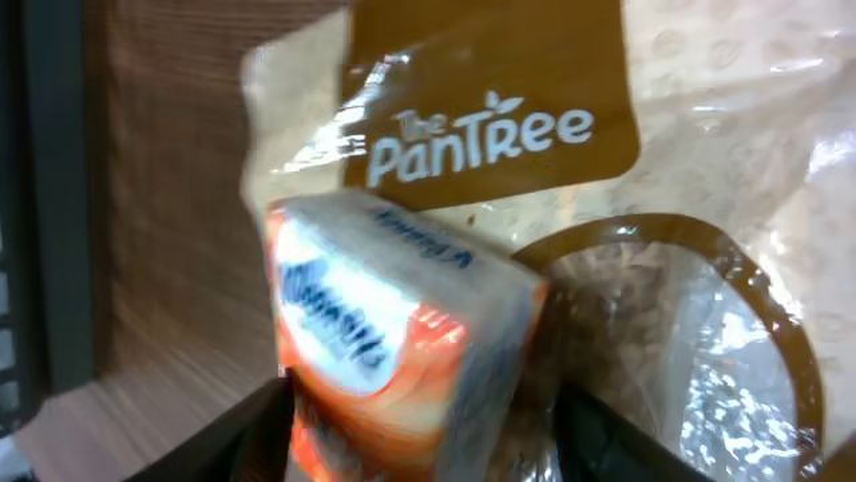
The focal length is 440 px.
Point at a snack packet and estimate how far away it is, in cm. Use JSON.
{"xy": [408, 309], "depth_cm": 6.8}
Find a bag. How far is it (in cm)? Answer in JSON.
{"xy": [617, 134], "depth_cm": 8.7}
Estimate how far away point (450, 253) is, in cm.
7.9
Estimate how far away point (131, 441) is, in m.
0.29
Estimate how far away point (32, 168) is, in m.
0.24
